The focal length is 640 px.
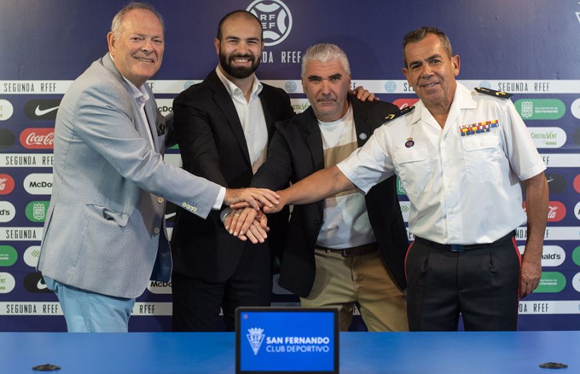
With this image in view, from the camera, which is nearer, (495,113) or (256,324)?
(256,324)

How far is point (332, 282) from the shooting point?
3098 millimetres

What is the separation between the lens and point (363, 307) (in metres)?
3.13

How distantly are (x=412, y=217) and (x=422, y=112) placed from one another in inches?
18.1

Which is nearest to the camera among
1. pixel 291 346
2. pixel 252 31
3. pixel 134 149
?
pixel 291 346

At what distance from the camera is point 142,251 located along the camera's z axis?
2.60 metres

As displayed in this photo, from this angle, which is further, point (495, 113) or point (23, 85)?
point (23, 85)

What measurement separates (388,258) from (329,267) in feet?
0.95

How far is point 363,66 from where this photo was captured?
3.48m

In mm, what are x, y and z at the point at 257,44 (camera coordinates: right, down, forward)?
(-157, -688, 3062)

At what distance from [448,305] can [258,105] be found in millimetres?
1327

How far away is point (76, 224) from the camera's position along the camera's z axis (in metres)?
2.45

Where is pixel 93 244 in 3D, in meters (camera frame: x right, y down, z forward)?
(-0.76, 0.22, 2.46)

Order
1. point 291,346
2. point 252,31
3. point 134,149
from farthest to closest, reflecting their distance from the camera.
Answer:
1. point 252,31
2. point 134,149
3. point 291,346

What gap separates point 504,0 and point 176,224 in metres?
2.14

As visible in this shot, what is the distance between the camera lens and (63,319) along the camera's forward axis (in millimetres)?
3625

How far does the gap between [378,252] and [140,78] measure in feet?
4.51

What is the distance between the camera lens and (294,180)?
3.11 m

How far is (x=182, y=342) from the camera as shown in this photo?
1.84m

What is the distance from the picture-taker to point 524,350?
1.76 metres

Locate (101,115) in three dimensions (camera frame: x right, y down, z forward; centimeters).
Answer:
(-72, -28, 244)

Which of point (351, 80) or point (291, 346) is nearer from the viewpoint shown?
point (291, 346)

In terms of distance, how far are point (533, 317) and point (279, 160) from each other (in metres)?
1.78
